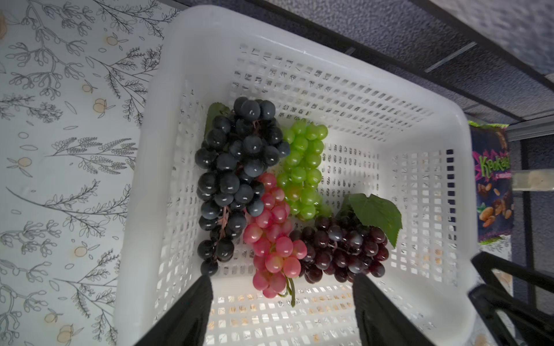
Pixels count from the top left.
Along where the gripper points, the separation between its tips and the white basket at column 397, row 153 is 22.7 cm.
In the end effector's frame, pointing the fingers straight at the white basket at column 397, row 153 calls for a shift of 18.7 cm right and 2.7 cm down.
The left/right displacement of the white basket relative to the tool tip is 18.7 cm right.
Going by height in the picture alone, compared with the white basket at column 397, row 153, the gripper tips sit lower.
